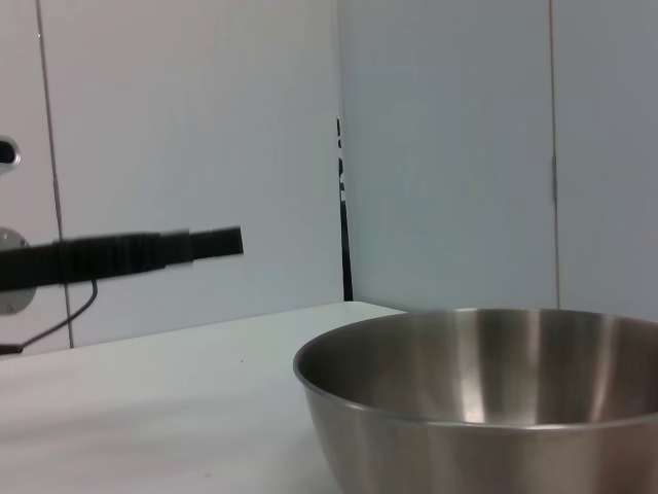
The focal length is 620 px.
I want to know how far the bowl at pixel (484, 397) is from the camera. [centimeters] approximately 42 centimeters
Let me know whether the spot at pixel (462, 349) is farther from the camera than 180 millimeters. yes
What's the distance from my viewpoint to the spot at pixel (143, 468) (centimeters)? approximately 44 centimeters
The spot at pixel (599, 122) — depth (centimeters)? approximately 62 centimeters
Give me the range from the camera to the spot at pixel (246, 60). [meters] approximately 0.85 meters
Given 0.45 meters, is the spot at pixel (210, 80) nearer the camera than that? no
